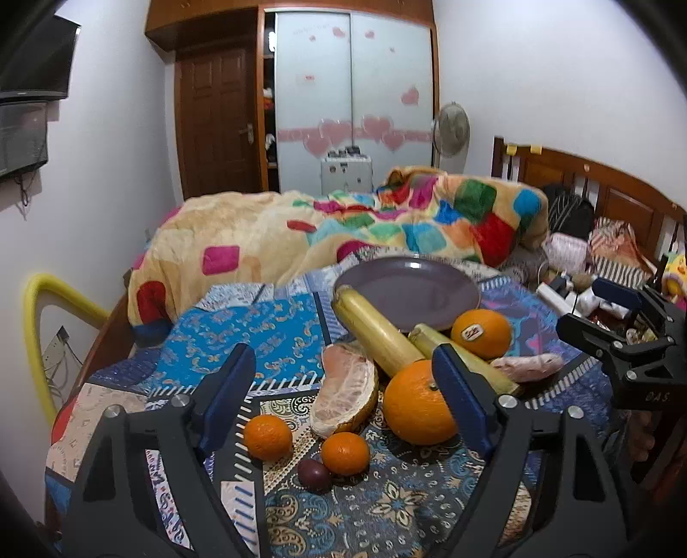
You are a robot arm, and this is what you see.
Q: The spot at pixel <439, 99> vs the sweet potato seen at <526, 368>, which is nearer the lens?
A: sweet potato seen at <526, 368>
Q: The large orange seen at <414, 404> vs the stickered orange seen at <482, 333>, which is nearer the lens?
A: large orange
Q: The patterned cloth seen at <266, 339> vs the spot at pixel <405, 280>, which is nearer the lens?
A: patterned cloth seen at <266, 339>
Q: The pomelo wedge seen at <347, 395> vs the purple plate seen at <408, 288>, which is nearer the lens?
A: pomelo wedge
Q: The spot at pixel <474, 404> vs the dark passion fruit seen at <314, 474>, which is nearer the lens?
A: spot at pixel <474, 404>
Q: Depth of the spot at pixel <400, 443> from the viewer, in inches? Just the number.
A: 6.7
